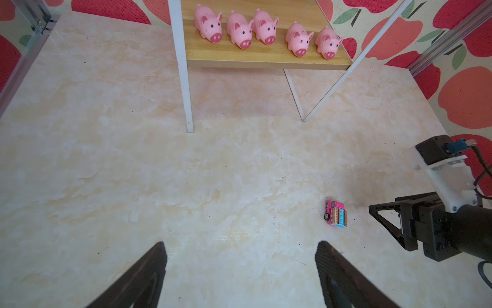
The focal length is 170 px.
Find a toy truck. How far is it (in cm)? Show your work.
Position in the image: (336, 217)
Endpoints: (334, 226), (338, 202)
Span in pixels = √((338 − 334)² + (226 − 202)²) = 24 px
True span ≈ 4.4 cm
Distance = focal length × true span ÷ span in pixels = 170 × 4.4 ÷ 24 = 31.2 cm
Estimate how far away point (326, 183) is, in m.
0.39
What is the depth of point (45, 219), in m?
0.26
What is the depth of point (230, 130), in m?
0.39
